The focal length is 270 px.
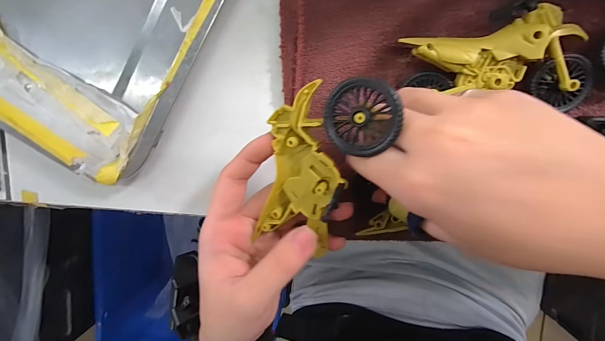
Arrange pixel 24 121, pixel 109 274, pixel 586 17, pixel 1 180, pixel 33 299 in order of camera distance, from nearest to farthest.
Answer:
pixel 586 17 → pixel 24 121 → pixel 1 180 → pixel 33 299 → pixel 109 274

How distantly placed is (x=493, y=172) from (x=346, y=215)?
0.275 feet

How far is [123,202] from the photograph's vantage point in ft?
0.767

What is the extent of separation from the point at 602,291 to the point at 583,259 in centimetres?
98.5

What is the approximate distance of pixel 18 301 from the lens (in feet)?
1.394

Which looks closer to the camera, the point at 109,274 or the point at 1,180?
the point at 1,180

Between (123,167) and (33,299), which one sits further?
(33,299)

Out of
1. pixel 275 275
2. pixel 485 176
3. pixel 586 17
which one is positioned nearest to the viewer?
pixel 485 176

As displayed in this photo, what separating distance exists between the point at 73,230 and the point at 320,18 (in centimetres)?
59.1

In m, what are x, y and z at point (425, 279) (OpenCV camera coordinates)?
(0.149, 0.132, 0.333)

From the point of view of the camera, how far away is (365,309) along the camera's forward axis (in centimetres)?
33.1

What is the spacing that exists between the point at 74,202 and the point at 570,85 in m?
0.376

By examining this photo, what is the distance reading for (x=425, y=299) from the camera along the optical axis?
31.9 cm

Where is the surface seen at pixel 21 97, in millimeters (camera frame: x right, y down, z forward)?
(-224, -58, 219)

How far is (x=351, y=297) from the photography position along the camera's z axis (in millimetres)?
346

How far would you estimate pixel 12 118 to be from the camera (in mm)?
206

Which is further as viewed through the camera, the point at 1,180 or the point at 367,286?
the point at 367,286

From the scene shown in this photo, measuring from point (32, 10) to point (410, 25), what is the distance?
0.966 feet

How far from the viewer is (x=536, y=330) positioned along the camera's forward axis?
0.978 metres

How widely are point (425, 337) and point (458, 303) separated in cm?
5.9

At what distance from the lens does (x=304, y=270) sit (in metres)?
0.407

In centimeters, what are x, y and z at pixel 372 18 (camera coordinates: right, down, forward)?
(4.8, -10.5, 19.0)

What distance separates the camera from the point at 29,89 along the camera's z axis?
22.1 cm
